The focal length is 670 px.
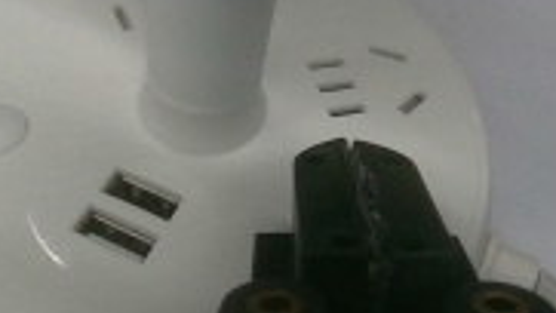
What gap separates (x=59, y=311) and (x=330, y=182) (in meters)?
0.047

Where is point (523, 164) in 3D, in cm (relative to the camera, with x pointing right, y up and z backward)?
(6.4, -0.2, -17.3)

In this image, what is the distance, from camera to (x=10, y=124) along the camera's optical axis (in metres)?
0.121

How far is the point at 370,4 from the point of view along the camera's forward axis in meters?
0.153

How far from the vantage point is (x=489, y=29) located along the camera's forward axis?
0.201 meters

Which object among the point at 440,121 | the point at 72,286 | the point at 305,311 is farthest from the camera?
the point at 440,121

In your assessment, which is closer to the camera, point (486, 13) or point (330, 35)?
point (330, 35)

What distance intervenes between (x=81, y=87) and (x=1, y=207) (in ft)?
0.095

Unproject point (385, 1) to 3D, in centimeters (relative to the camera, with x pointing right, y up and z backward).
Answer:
(2.5, 3.6, -15.5)

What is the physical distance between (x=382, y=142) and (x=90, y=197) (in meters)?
0.056

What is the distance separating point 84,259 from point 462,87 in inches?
3.33

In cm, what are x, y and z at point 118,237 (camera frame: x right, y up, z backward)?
(-2.7, -1.4, -11.1)

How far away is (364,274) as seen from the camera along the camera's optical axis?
77 millimetres

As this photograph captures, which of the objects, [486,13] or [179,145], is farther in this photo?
[486,13]

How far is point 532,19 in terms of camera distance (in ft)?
0.674

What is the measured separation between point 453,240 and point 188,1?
0.168ft

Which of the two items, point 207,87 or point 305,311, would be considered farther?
point 207,87

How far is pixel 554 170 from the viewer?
6.81 inches

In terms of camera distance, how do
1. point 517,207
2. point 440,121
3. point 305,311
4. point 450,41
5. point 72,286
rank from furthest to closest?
point 450,41
point 517,207
point 440,121
point 72,286
point 305,311

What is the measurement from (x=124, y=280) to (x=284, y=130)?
0.042 meters

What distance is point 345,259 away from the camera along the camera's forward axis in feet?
0.255

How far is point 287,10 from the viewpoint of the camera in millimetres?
148

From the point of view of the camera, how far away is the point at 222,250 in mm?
112
